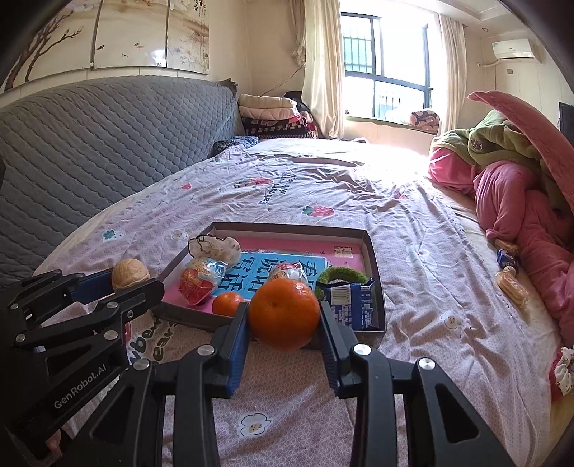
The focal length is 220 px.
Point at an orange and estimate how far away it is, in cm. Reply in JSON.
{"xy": [283, 313], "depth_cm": 9.9}
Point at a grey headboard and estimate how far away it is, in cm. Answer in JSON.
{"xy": [150, 125], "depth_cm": 76.5}
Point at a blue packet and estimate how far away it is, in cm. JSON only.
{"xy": [351, 302], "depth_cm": 22.0}
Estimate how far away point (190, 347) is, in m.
0.220
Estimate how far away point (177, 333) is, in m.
0.237
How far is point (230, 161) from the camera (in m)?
0.914
